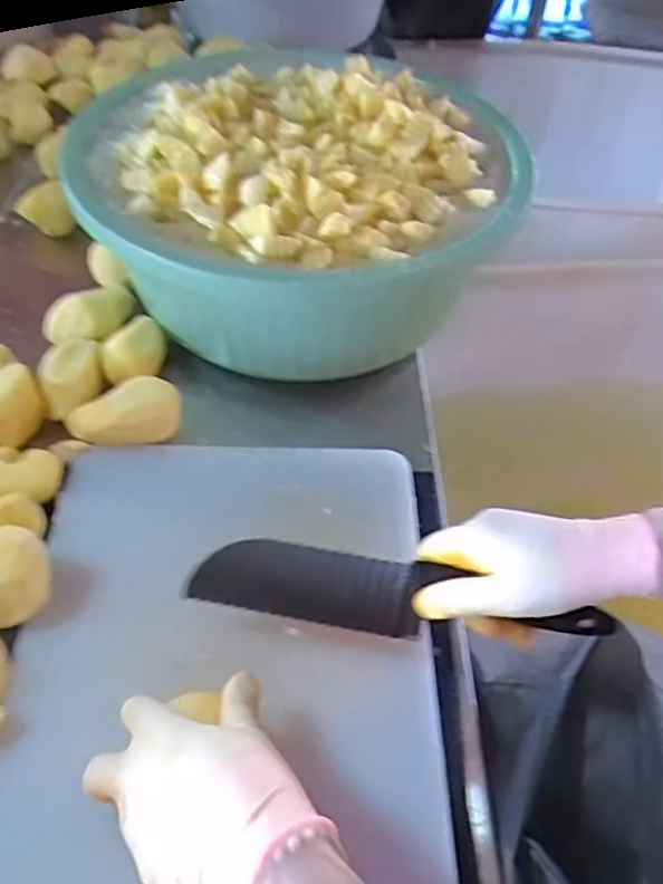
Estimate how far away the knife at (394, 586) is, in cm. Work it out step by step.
Edge pixels: (198, 567), (614, 629)
True span across the view ≈ 26.8 cm
Apparent span = sqrt((614 - 198)^2 + (629 - 567)^2) = 421 px
Focal length ≈ 680 px
Depth = focal length * true span / apparent span = 680 * 26.8 / 421 = 43.3 cm
